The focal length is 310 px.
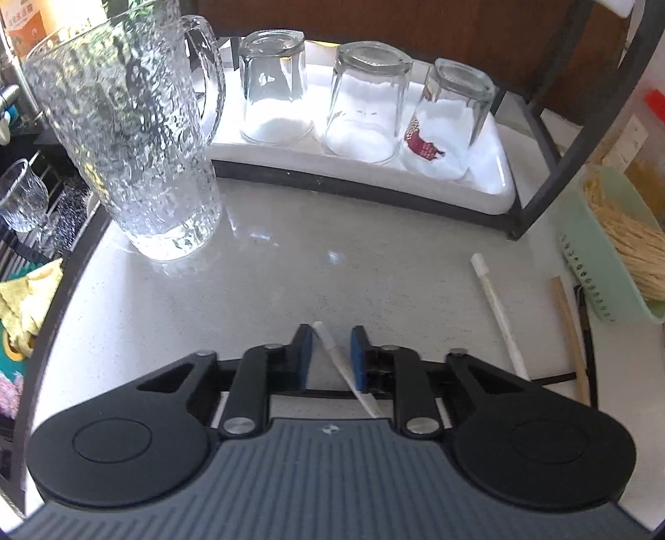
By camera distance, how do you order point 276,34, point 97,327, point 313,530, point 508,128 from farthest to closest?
1. point 508,128
2. point 276,34
3. point 97,327
4. point 313,530

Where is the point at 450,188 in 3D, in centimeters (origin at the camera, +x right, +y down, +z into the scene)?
(8.5, -5.3, 21.0)

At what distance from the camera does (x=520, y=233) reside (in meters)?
0.213

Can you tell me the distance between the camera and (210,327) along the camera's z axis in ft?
0.568

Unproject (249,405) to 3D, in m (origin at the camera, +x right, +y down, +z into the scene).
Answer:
(-0.019, 0.034, 0.067)

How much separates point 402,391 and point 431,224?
6.58 inches

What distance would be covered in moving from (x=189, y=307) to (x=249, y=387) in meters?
0.123

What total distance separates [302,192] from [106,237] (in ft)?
0.524

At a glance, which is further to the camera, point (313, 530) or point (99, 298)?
point (99, 298)

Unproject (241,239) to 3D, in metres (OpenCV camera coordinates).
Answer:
(-0.060, -0.015, 0.204)

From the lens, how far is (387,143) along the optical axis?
0.229 m

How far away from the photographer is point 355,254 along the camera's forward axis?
204 mm

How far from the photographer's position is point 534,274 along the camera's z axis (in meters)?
0.208

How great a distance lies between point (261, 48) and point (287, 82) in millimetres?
39

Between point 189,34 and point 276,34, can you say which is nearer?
point 189,34

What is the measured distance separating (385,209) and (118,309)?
0.201 meters

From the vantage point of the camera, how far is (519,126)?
11.86 inches

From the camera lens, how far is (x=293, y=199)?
0.730ft

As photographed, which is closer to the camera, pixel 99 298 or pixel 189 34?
pixel 189 34

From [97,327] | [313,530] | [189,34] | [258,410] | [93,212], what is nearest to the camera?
[313,530]

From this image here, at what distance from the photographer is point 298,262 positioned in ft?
0.651

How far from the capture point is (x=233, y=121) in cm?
23.1

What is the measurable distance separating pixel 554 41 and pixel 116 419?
30.6cm
